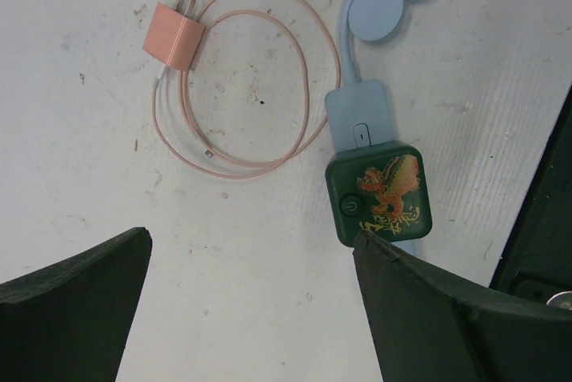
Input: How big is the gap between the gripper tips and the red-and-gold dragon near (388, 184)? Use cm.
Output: Approximately 9.8 cm.
